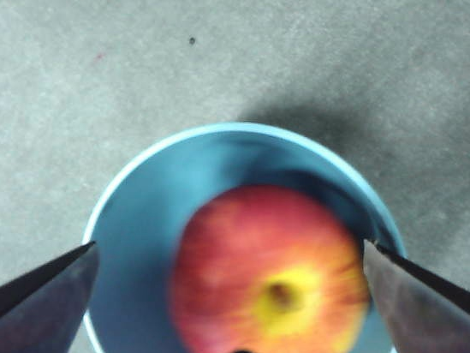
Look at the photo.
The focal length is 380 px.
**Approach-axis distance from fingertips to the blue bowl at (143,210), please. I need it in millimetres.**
35 mm

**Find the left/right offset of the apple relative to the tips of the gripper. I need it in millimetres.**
right 10 mm

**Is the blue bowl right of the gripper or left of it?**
left

